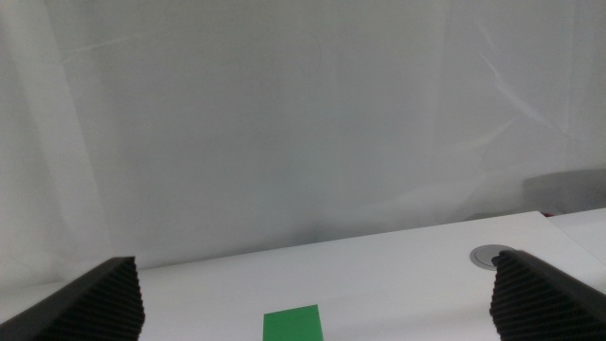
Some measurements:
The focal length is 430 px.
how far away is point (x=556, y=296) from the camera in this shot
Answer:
Roughly 9.2 cm
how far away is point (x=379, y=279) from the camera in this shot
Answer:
Roughly 50.8 cm
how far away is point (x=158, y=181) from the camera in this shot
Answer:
Roughly 58.3 cm
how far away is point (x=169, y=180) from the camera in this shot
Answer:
Roughly 58.3 cm
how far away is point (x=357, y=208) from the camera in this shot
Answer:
Roughly 62.8 cm
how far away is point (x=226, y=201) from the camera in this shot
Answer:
Roughly 60.2 cm
